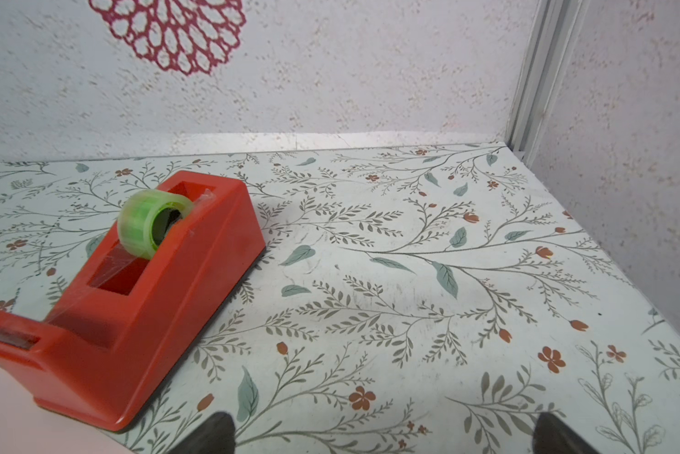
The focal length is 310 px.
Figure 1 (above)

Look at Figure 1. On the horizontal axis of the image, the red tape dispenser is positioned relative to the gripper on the left.
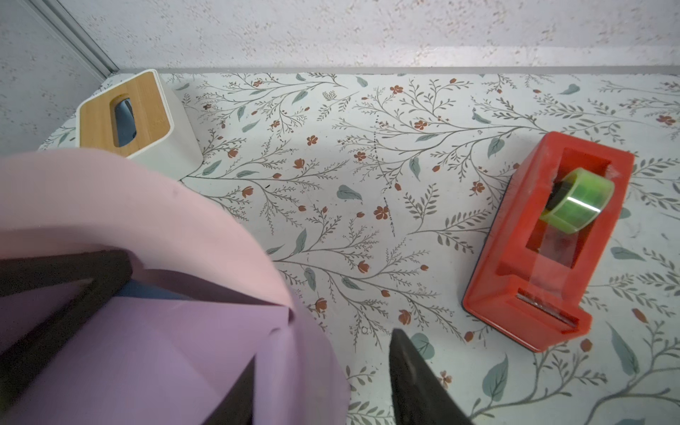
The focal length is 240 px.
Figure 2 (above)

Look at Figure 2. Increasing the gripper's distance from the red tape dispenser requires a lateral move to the left.
